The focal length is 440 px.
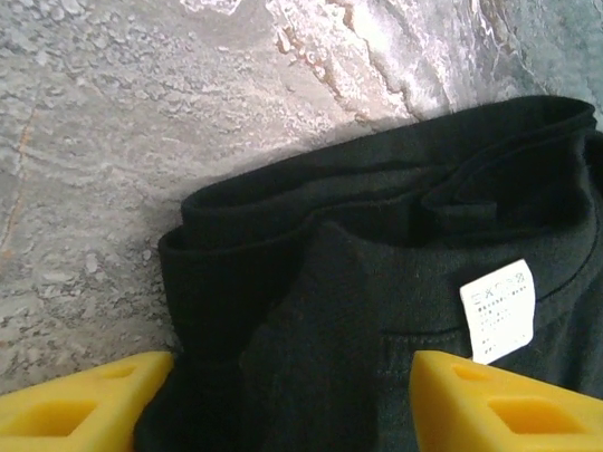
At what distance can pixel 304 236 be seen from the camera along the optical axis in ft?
0.32

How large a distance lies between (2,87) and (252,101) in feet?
0.17

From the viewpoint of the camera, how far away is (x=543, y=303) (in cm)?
12.5

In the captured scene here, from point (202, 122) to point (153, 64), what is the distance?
0.051 feet

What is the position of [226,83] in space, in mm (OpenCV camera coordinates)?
(-17, -32, 97)

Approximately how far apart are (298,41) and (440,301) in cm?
7.3

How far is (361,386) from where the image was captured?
8.4 centimetres

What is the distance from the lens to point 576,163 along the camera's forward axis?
15.7 cm

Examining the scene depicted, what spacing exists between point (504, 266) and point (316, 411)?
6.6 centimetres

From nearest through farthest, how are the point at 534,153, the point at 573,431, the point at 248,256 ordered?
1. the point at 573,431
2. the point at 248,256
3. the point at 534,153

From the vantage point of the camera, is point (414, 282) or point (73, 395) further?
point (414, 282)

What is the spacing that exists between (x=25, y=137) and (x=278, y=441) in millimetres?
68

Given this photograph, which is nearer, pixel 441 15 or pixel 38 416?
pixel 38 416

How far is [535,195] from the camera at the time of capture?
152 mm

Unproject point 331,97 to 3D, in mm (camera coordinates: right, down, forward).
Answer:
(8, -35, 119)

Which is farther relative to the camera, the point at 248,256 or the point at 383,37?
the point at 383,37

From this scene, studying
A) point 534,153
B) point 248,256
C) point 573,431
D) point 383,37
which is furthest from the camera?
point 534,153

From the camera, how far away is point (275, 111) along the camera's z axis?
0.352 feet

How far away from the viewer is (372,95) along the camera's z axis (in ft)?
0.43

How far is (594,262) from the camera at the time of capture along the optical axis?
14.0 centimetres

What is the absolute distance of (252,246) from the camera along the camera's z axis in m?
0.09

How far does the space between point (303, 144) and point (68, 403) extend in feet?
0.25

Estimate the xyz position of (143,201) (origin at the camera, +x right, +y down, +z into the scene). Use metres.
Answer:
(-0.032, -0.005, 0.088)
